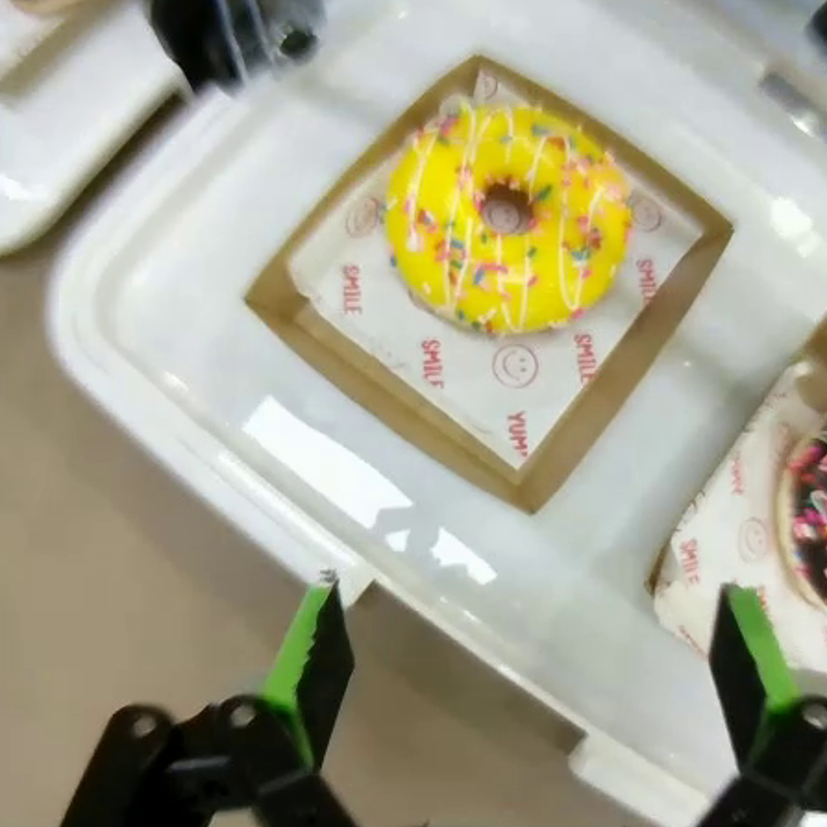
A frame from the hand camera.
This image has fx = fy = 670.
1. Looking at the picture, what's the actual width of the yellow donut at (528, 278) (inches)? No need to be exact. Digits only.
3
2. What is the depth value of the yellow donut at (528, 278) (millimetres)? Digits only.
233
